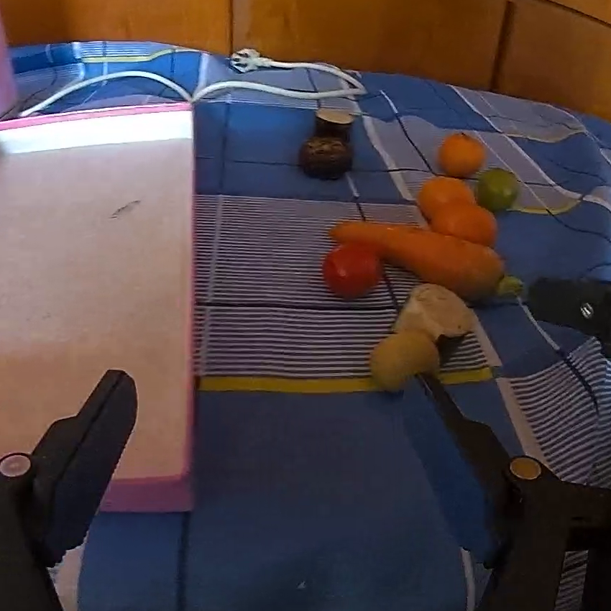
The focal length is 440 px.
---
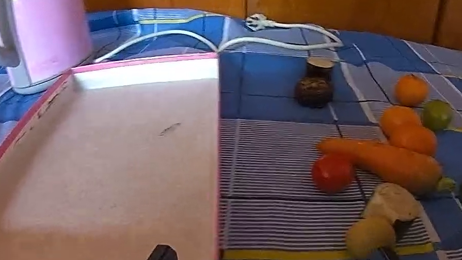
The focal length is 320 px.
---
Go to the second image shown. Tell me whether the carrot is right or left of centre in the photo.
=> Right.
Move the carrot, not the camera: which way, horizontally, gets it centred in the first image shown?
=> Left.
